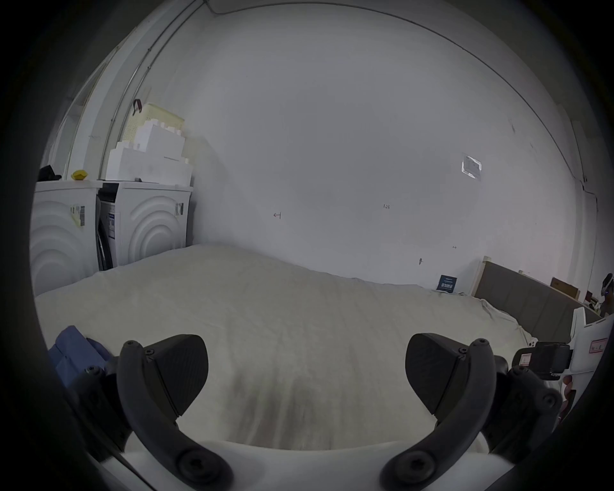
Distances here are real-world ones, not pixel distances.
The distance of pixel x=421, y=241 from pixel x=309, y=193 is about 785 millimeters.
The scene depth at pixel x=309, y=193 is 1041 millimeters.
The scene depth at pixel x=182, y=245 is 1005 millimeters.
